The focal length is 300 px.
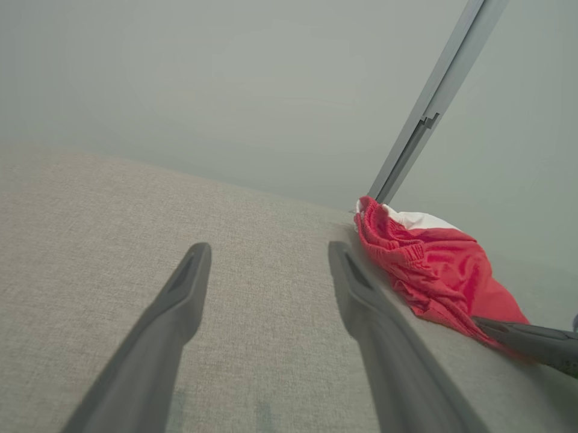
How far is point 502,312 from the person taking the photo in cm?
26.8

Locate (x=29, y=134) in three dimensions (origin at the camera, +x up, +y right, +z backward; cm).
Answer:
(16.9, -52.7, -56.8)

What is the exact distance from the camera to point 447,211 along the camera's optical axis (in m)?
0.783

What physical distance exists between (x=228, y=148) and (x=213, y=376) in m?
0.536

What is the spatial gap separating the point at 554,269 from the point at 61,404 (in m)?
0.686

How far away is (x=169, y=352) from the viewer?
2.63 inches

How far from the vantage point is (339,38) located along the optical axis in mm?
554

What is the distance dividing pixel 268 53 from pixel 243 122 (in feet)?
0.441

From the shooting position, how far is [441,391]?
0.185ft

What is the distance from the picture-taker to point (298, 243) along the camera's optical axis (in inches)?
11.84

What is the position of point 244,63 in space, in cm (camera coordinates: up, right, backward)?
(28.4, -8.4, -55.5)

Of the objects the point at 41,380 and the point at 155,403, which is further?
the point at 41,380

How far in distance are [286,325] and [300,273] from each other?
6.0cm

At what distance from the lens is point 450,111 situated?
0.657 meters

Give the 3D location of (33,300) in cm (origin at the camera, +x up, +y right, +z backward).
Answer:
(-5.0, -15.4, -16.5)

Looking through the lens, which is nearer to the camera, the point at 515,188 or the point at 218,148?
the point at 218,148

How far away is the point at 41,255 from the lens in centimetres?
19.3

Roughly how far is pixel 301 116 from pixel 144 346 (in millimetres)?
605

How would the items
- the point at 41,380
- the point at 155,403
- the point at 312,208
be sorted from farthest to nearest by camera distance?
the point at 312,208 > the point at 41,380 > the point at 155,403

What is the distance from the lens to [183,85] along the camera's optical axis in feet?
1.837

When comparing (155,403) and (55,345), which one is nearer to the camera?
(155,403)

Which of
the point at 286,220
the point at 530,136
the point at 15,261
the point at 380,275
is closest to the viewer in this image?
the point at 15,261

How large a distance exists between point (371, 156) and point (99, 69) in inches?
22.51
